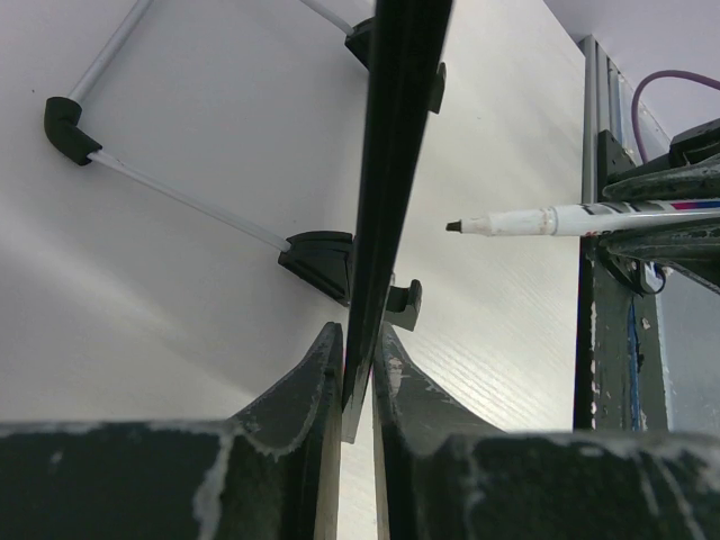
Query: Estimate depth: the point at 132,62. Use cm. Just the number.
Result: 20.2
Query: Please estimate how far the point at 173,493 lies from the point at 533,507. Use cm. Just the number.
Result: 2.3
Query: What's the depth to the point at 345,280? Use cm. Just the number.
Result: 22.5
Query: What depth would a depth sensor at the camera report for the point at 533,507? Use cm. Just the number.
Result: 3.0
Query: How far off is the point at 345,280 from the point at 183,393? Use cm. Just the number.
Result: 8.6
